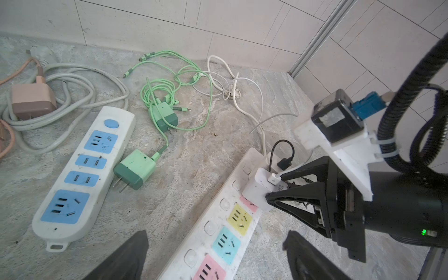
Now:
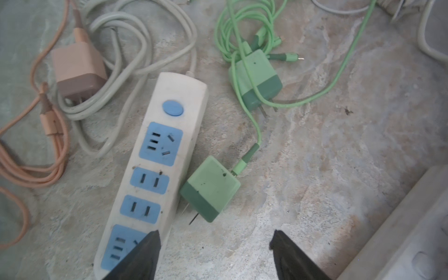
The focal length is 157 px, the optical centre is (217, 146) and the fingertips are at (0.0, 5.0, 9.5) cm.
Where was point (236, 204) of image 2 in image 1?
[154, 182]
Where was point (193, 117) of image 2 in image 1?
[125, 128]
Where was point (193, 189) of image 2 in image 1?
[124, 166]
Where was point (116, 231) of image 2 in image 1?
[59, 194]
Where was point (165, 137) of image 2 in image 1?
[105, 138]
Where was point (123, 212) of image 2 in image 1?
[66, 181]
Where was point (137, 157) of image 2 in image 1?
[82, 149]
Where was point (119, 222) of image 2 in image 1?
[63, 188]
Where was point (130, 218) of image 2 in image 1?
[72, 184]
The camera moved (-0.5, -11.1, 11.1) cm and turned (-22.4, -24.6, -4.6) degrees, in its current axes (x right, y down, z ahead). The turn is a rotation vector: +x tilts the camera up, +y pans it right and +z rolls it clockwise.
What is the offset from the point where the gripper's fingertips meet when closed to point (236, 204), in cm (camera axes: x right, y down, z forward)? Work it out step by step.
Same point in image 1: (154, 182)
Lens distortion: small
Without the rotation = (154, 182) rotated by (22.4, 24.6, 4.6) degrees = (225, 116)
Disparity in y = 116 - 204 = -88 px
Pixels from centre = 116 - 146 = -30 px
Depth = (focal length * move down - pixels from centre * move ahead) / disparity = (157 * (-11.1) - (-30) * 11.1) / (-88) = (-1742.7 - (-333)) / (-88) = -1409.7 / (-88) = 16.0 cm
Right of the camera ~ 2.0 cm
Down from the camera ~ 5.5 cm
From the fingertips = (right, down, depth) - fingertips = (2.0, 5.5, 16.0) - (0.0, 5.0, 9.5) = (2.0, 0.5, 6.5) cm
If I closed now, would that point be between the fingertips? no
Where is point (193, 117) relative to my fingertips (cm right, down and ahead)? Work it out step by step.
Same point in image 1: (125, 128)
Lens distortion: small
Without the rotation = (125, 128) rotated by (22.4, 24.6, 4.6) degrees = (200, 61)
Disparity in y = 61 - 117 = -56 px
Pixels from centre = 61 - 146 = -85 px
Depth = (focal length * move down - pixels from centre * move ahead) / disparity = (157 * (-11.1) - (-85) * 11.1) / (-56) = (-1742.7 - (-943.5)) / (-56) = -799.2 / (-56) = 14.3 cm
Right of the camera = (x - centre x) * depth / focal length = (193 - 217) * 14.3 / 157 = -2.2 cm
Down from the camera = (y - centre y) * depth / focal length = (117 - 146) * 14.3 / 157 = -2.6 cm
From the fingertips = (right, down, depth) - fingertips = (-2.2, -2.6, 14.3) - (0.0, 5.0, 9.5) = (-2.2, -7.6, 4.8) cm
If I closed now, would that point be between the fingertips? no
